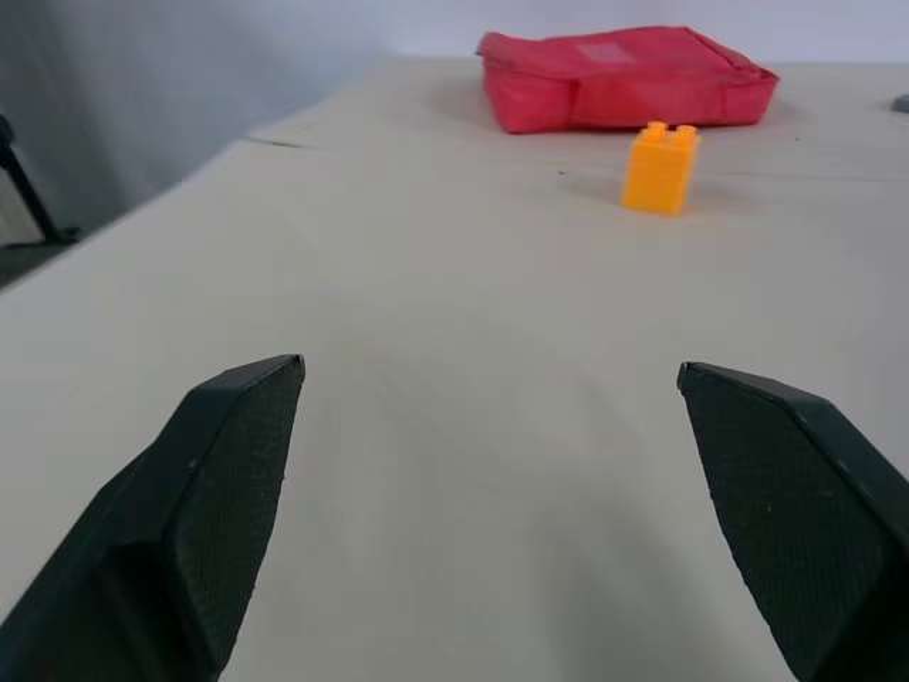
### Along the viewing direction, how far away is the orange-yellow cube, in centimetres?
Roughly 30.9 centimetres

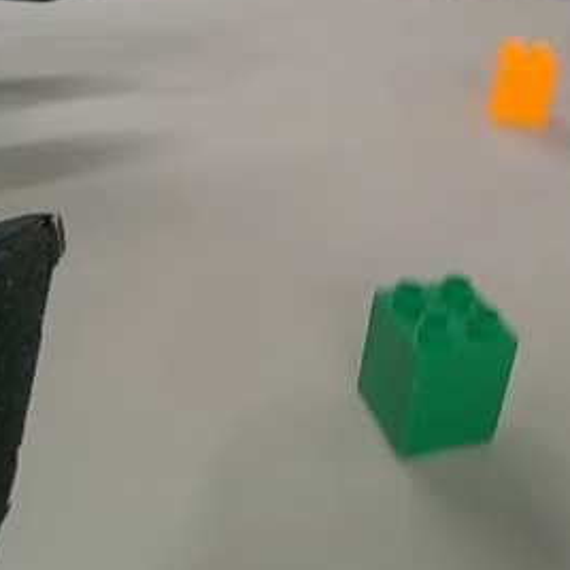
### Along the viewing direction, how far away is the green cube, in centimetres?
Roughly 22.7 centimetres

